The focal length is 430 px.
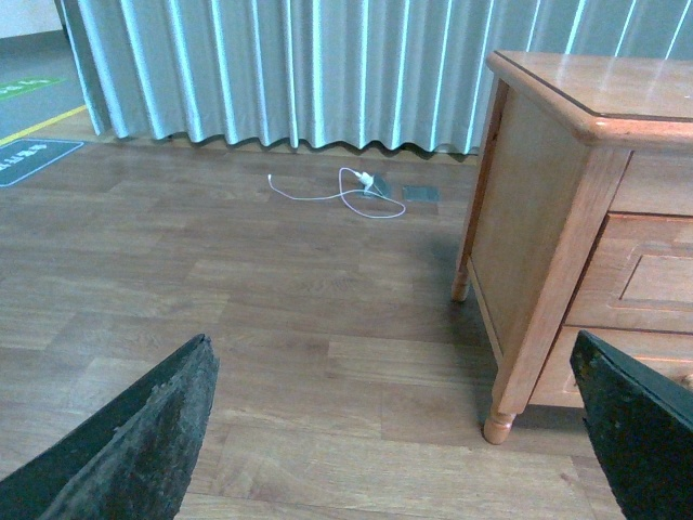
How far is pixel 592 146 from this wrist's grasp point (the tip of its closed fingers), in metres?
0.384

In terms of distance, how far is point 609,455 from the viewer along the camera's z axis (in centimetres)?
8.6

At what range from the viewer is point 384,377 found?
0.798 meters

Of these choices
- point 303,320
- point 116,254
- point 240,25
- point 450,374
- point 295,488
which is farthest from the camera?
point 240,25

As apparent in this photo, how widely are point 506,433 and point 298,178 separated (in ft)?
3.669

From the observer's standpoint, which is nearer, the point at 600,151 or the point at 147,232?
the point at 600,151

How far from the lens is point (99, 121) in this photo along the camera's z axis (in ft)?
5.609

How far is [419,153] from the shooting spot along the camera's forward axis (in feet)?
5.849

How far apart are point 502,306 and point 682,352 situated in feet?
0.736

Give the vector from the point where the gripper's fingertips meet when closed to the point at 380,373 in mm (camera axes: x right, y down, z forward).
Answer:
(56, 177, 704)

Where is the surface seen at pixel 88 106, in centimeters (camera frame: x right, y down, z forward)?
(-99.0, -61.3, 164.5)

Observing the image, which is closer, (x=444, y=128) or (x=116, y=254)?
(x=116, y=254)

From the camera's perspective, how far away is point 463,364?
2.719 feet

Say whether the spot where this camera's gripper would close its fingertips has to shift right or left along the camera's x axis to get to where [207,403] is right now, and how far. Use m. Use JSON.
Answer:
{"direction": "left", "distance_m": 0.040}

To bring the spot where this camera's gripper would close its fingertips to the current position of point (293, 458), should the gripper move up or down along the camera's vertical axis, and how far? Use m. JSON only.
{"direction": "down", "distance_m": 0.270}

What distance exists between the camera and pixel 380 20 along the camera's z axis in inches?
58.37

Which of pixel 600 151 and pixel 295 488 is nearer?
pixel 600 151

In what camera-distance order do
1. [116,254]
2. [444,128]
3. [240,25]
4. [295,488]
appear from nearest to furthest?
[295,488]
[116,254]
[240,25]
[444,128]

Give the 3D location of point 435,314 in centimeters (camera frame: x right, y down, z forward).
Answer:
(19.8, 10.6, 95.2)

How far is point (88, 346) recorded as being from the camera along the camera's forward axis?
838 millimetres

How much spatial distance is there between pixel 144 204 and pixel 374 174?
78.3 cm

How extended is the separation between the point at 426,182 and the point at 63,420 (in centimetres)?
125.9

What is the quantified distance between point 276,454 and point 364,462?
0.134 metres

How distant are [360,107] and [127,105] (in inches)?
36.00

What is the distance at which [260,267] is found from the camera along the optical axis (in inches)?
42.31

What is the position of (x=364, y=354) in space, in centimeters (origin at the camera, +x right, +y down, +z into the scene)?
(3.6, 17.3, 84.6)

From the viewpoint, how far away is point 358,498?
602 millimetres
